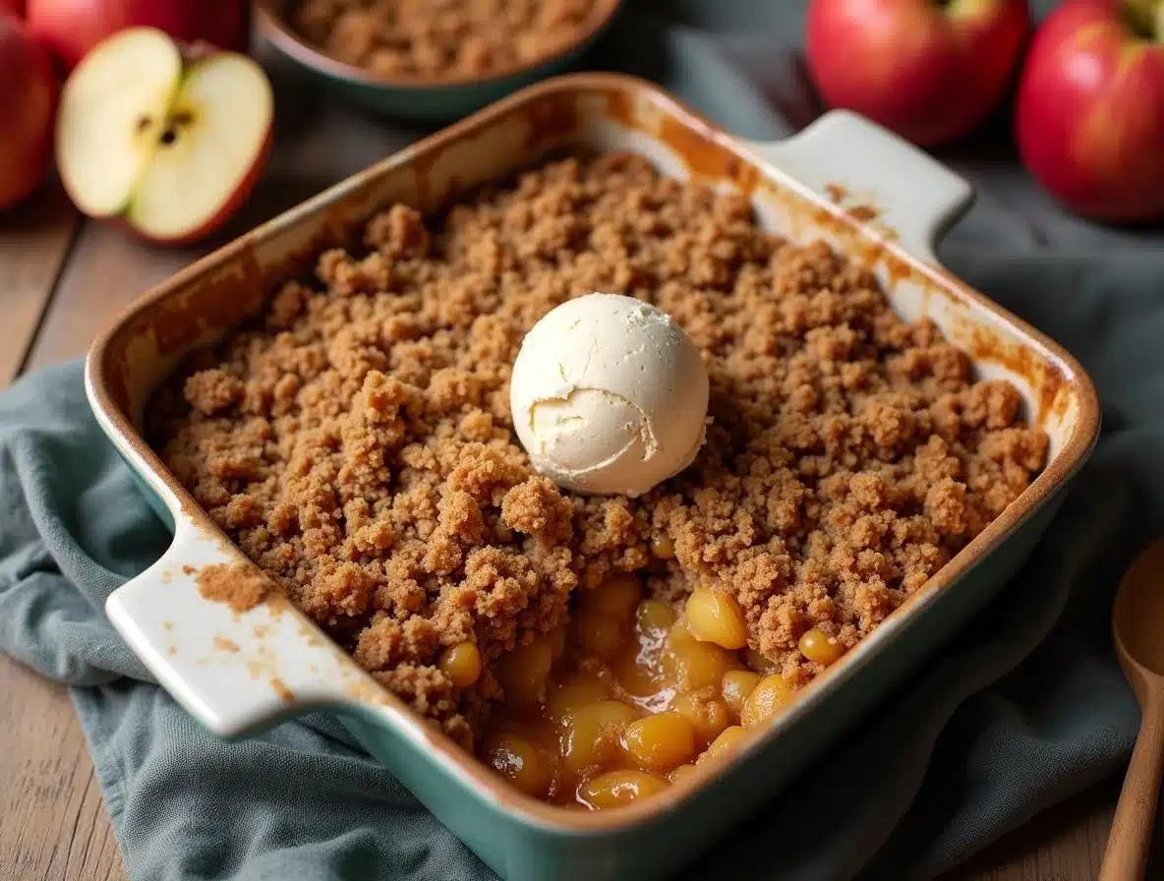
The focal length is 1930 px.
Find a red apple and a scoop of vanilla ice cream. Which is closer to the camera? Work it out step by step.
Red apple: at (163, 135), depth ≈ 69.9 cm
Scoop of vanilla ice cream: at (608, 396), depth ≈ 56.9 cm
Compare the depths: 56.9 < 69.9
Closer: scoop of vanilla ice cream
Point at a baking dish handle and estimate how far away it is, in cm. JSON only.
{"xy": [228, 642], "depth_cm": 51.2}
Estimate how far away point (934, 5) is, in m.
0.726
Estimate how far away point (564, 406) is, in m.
0.571
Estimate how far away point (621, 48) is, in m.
0.784
